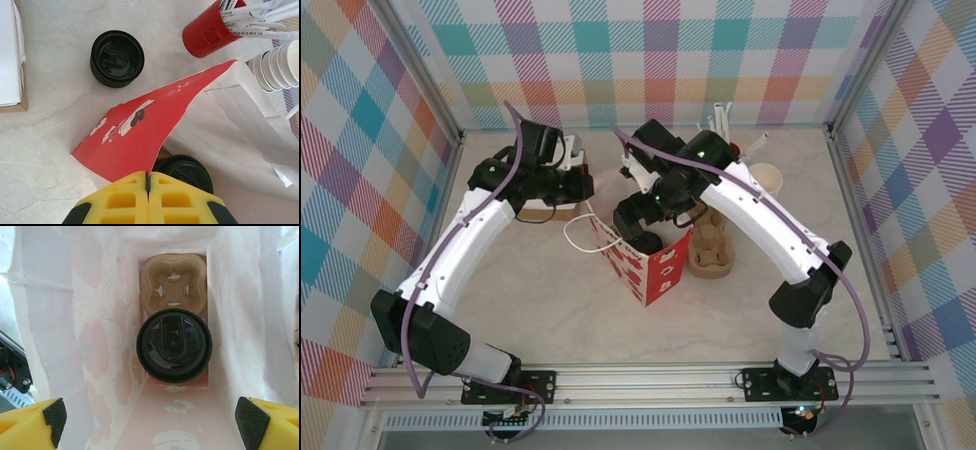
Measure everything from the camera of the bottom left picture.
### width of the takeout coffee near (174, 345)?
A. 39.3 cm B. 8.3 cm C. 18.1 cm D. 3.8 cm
B

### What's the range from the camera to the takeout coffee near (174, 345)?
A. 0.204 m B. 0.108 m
A

